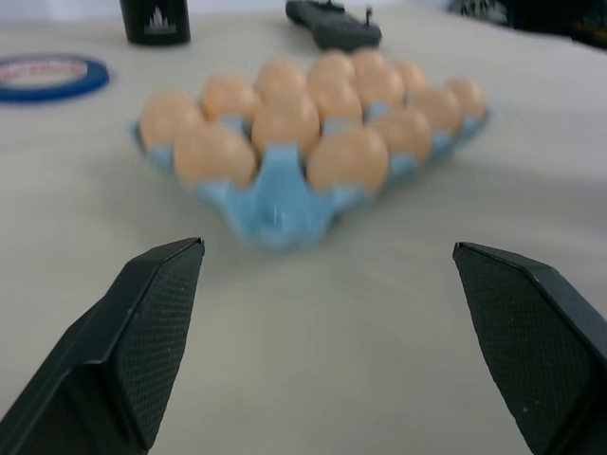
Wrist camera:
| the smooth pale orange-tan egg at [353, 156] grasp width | 4.3 centimeters |
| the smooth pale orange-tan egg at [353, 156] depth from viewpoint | 19.5 centimeters |
